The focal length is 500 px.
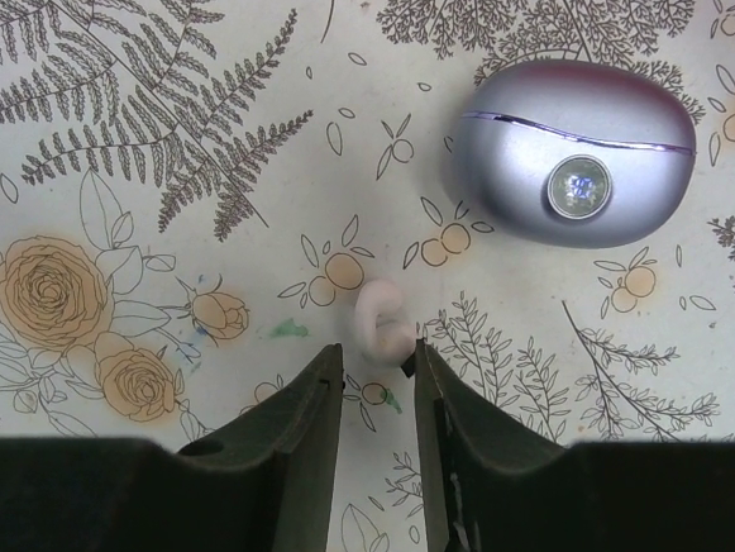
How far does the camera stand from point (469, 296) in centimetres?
16.0

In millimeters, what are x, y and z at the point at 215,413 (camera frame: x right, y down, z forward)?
(-53, 48, 172)

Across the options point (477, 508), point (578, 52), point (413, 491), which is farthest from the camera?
point (413, 491)

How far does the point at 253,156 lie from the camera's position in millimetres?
155

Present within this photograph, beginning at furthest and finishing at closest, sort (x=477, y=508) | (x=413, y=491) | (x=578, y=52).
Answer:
(x=413, y=491) > (x=578, y=52) > (x=477, y=508)

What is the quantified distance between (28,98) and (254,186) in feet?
0.242

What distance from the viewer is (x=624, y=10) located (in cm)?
14.1

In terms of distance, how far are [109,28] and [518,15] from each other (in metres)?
0.120

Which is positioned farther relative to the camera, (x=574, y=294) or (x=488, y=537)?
(x=574, y=294)

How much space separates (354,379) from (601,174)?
9.8 centimetres

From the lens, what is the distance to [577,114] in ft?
0.399

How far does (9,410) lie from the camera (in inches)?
6.95

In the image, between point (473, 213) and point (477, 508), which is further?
point (473, 213)

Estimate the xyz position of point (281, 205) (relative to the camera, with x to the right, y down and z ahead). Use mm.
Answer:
(-27, -22, 158)

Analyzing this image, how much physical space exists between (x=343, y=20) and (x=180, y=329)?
0.110 meters

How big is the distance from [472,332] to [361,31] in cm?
9.8

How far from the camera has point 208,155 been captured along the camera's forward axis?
15.6 centimetres

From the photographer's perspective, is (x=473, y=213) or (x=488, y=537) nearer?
(x=488, y=537)

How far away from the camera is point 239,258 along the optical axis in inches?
6.36

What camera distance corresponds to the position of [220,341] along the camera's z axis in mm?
167

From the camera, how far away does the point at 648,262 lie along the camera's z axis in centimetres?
15.4

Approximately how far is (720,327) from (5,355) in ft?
0.790

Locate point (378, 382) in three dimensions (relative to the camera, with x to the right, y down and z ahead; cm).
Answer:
(0.4, 3.6, 16.7)
